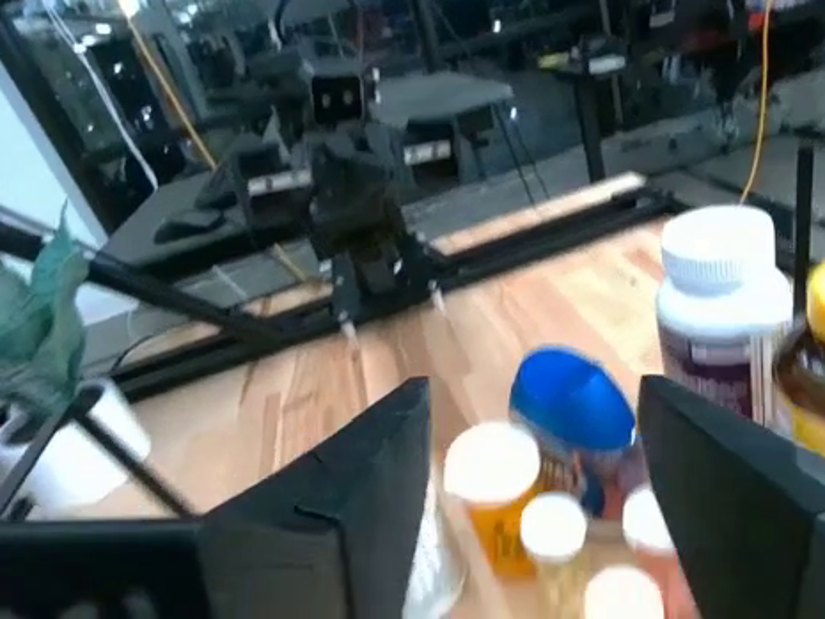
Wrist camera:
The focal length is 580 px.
<question>Judging by the picture, is the gripper right of the white bottle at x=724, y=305 or left of it?</question>
<answer>left</answer>
<question>To reach the white bottle, which way would the white cap at x=552, y=527 need to slide across the image, right or left?</question>
<answer>right</answer>
<question>In which vertical direction within the image would the gripper move away from the white cap at x=552, y=527?</question>
<answer>up</answer>
<question>To place the white bottle at the white cap at x=552, y=527, would a person move it down or up in the picture?</question>
<answer>down</answer>
